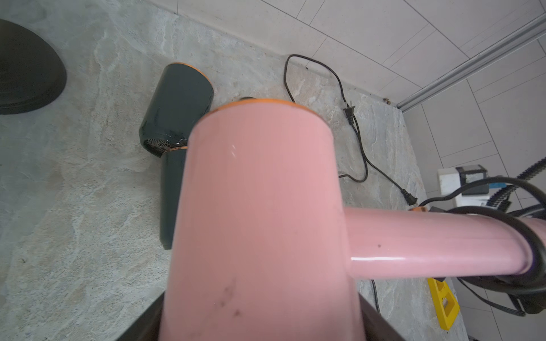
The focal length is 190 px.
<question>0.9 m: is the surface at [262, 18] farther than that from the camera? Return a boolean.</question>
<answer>False</answer>
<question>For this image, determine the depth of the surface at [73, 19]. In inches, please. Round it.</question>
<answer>About 11 in.</answer>
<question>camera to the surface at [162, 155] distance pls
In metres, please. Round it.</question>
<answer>That's 0.24 m.</answer>
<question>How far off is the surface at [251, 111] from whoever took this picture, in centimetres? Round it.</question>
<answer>It's roughly 8 cm from the lens.</answer>
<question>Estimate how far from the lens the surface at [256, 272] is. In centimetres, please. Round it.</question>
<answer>Roughly 6 cm.</answer>
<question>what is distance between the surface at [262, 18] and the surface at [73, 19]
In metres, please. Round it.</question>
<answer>It's about 0.32 m.</answer>
